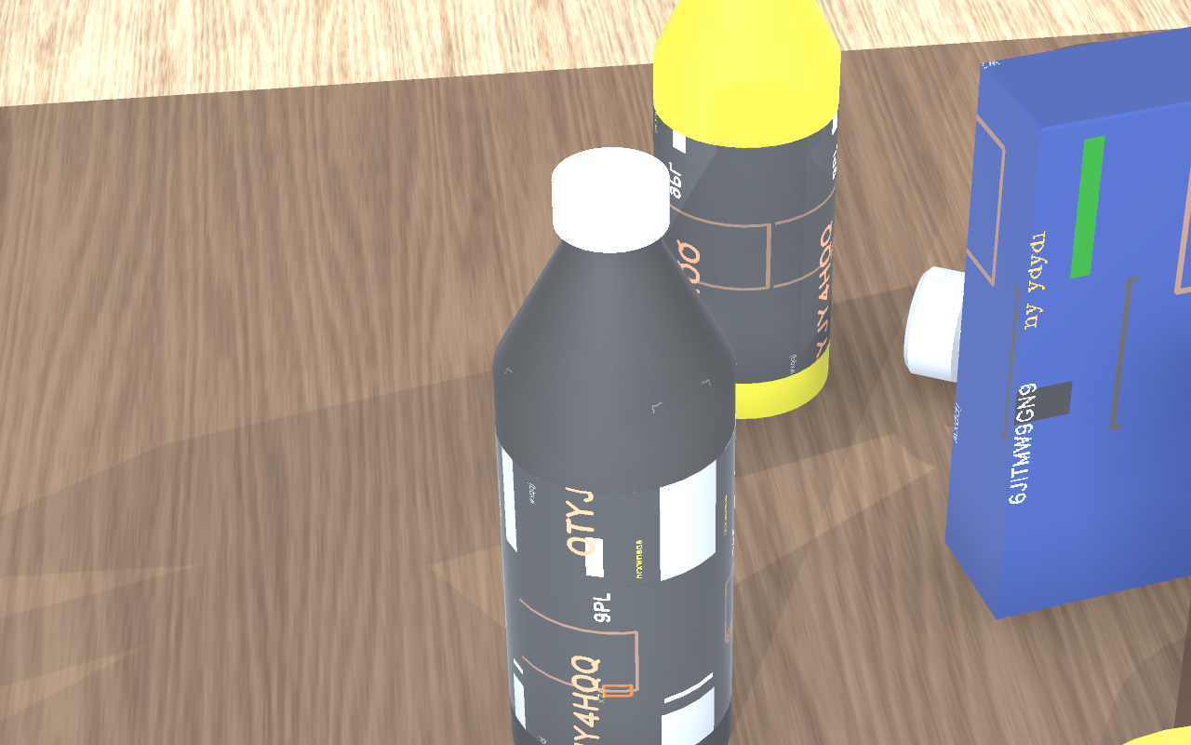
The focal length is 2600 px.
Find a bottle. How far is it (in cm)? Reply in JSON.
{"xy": [616, 477], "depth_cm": 67.5}
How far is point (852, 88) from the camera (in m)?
1.075
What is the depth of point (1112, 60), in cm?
73.0
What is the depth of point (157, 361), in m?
0.926
